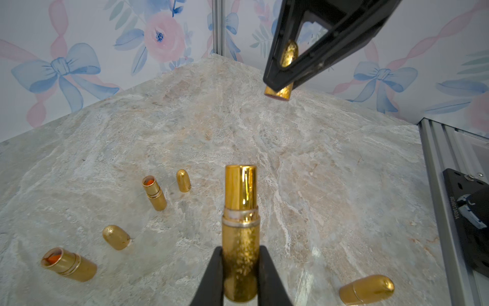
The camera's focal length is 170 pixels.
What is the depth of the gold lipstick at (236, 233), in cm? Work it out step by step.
Real size: about 1.7 cm
Edges: (222, 233), (259, 233)
Size in pixels = 259 - 222 = 37 px
Distance from the camera = focal length * real size / size in pixels = 170 * 1.7 / 37 = 7.8 cm
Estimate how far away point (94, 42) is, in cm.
38.5
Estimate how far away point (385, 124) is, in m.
0.452
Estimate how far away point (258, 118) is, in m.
0.428
